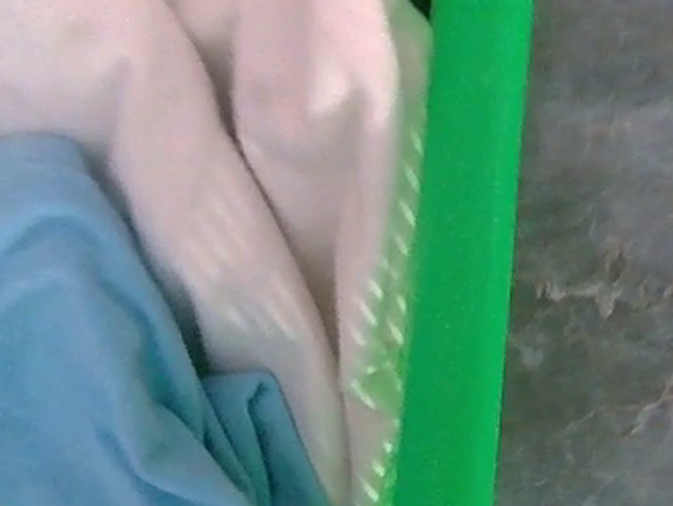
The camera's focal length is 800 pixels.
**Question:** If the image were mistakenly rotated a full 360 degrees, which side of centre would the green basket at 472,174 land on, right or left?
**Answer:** right

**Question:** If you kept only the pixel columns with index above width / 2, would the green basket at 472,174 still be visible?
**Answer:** yes

